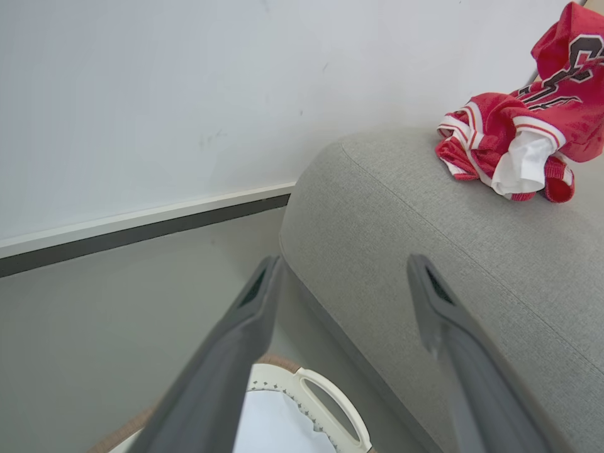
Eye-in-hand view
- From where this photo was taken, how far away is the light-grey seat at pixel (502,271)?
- 308 mm
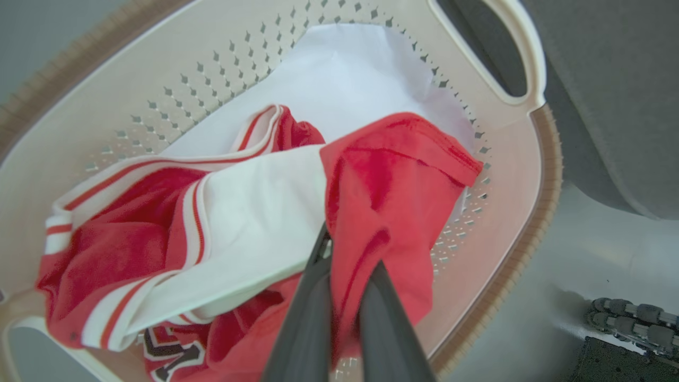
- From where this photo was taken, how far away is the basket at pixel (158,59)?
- 141 mm
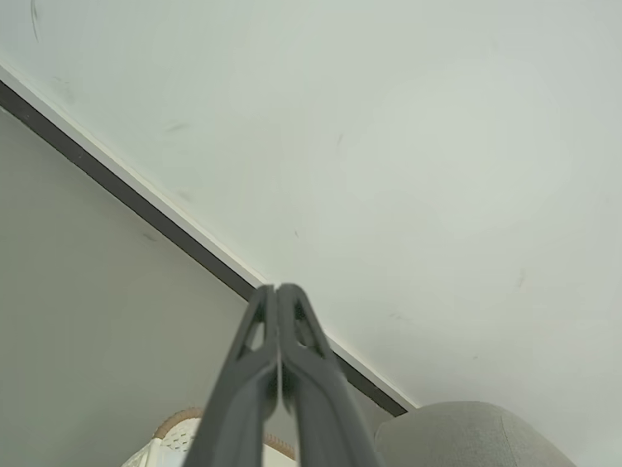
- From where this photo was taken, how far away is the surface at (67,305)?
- 547 mm
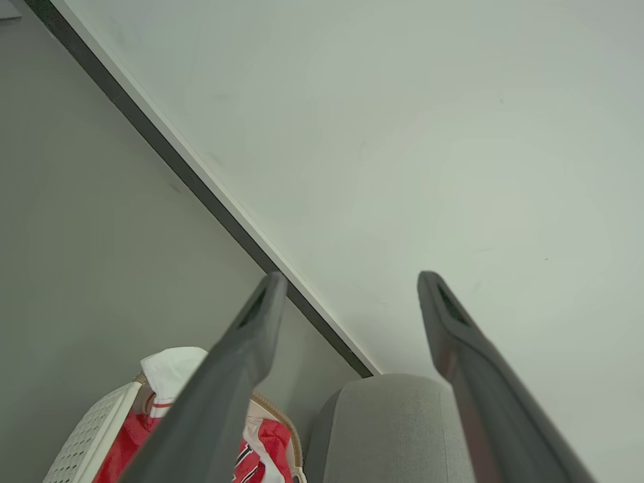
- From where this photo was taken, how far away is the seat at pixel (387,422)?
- 585 mm
